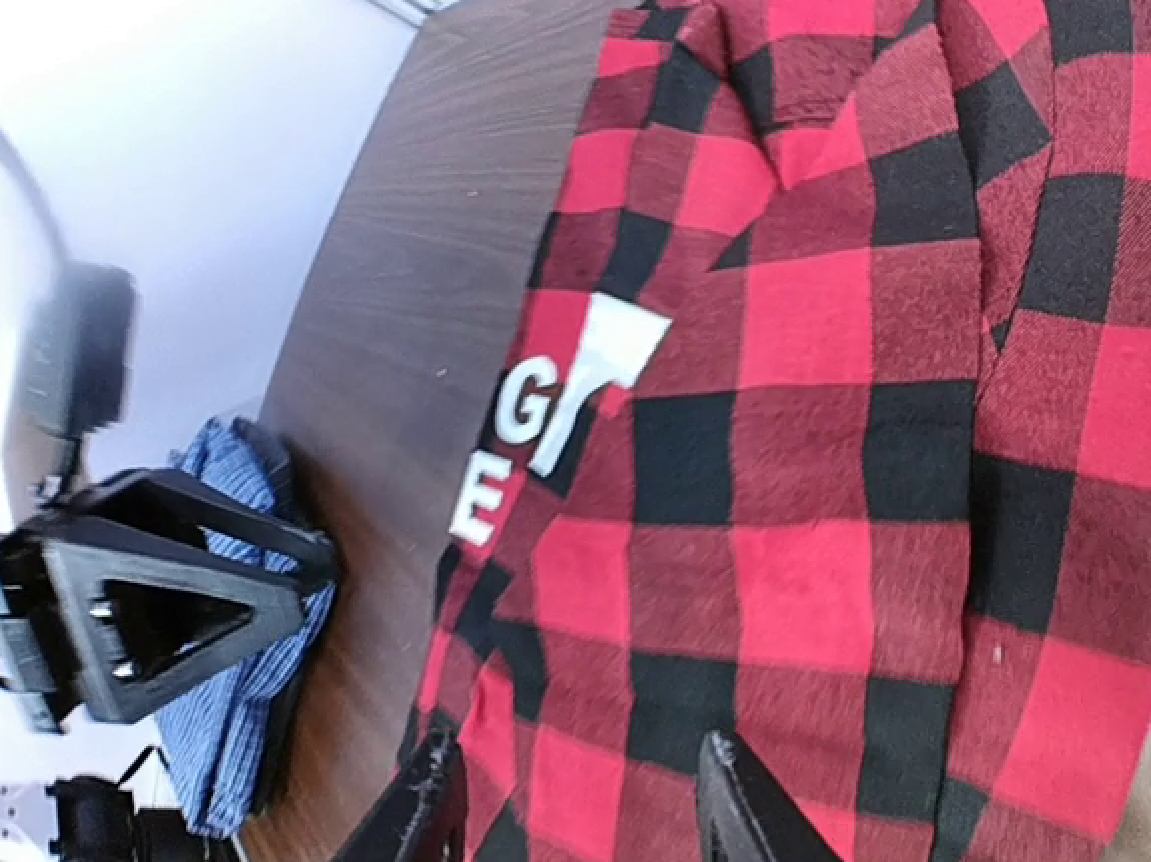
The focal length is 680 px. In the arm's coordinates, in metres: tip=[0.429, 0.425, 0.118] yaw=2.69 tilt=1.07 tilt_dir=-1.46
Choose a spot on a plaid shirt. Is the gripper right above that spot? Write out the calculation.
Plaid shirt: pixel (868, 244)
Where the gripper would land: (826, 721)
Offset right in the image: about 0.035 m
Offset up in the image: about 0.122 m
Image right, in the arm's axes = (cos(yaw), sin(yaw)) = (cos(2.69), sin(2.69)) = (-0.900, 0.436)
Image up, in the arm's axes = (-sin(yaw), cos(yaw)) = (-0.436, -0.900)
Move = offset right * image right + offset up * image up = 0.035 * (-0.900, 0.436) + 0.122 * (-0.436, -0.900) = (-0.085, -0.095) m
Target = tip + move = (0.429, 0.425) + (-0.085, -0.095) = (0.344, 0.330) m
Distance to move = sqrt((-0.085)^2 + (-0.095)^2) = 0.127 m
Lined up (within 0.02 m)? 0.127 >= 0.02, so no
